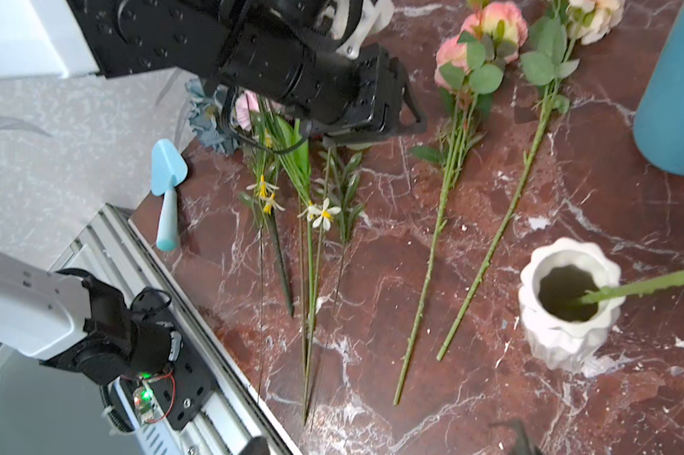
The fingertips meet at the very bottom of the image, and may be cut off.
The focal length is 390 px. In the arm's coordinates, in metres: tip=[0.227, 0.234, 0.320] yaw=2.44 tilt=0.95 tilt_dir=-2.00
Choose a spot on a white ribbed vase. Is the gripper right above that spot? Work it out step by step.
White ribbed vase: pixel (570, 300)
Where the gripper would land: (509, 433)
Error right in the picture ≈ 0.059 m
Error up in the picture ≈ 0.073 m
Picture right, in the arm's axes = (cos(yaw), sin(yaw)) = (cos(2.44), sin(2.44)) = (-0.764, 0.645)
Picture up, in the arm's axes = (-sin(yaw), cos(yaw)) = (-0.645, -0.764)
Move = error right · picture right + error up · picture up = 0.059 · (-0.764, 0.645) + 0.073 · (-0.645, -0.764) = (-0.092, -0.018) m
Goal = tip + move = (0.227, 0.234) + (-0.092, -0.018) = (0.135, 0.216) m
Distance to move = √((-0.092)² + (-0.018)²) = 0.094 m
Lined up (within 0.02 m)? 0.094 ≥ 0.02, so no
